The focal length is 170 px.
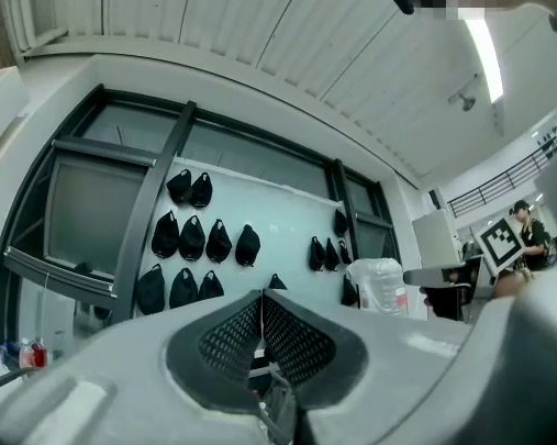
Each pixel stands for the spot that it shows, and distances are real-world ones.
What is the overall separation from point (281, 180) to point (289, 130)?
0.52 metres

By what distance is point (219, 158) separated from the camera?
1284 mm

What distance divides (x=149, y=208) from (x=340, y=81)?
1.92 meters

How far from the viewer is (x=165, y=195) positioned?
0.90 m

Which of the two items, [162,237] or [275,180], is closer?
[162,237]

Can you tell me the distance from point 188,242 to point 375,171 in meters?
2.42

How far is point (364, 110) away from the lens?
1541mm

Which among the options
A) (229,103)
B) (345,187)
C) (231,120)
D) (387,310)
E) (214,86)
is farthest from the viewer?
(345,187)

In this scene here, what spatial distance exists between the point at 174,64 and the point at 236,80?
0.54 meters

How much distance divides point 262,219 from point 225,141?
2.732 ft

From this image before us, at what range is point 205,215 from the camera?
1008mm

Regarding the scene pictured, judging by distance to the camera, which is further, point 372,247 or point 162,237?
point 372,247

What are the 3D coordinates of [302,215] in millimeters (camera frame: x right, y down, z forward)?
(209, -56, 1426)

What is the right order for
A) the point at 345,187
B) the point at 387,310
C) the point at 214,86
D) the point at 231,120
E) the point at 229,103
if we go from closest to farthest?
1. the point at 387,310
2. the point at 214,86
3. the point at 229,103
4. the point at 231,120
5. the point at 345,187

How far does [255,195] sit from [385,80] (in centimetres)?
174.8

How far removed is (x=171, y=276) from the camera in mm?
804

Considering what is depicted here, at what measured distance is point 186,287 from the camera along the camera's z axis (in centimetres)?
76.1

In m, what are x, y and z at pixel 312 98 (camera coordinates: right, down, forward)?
(0.375, -1.255, 1.419)

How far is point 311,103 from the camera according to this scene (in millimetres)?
1409

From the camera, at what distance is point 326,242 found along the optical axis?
146.1cm

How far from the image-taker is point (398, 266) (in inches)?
33.08

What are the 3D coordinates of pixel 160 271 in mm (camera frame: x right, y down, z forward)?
(-625, 282, 757)

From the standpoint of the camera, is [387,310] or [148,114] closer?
[387,310]
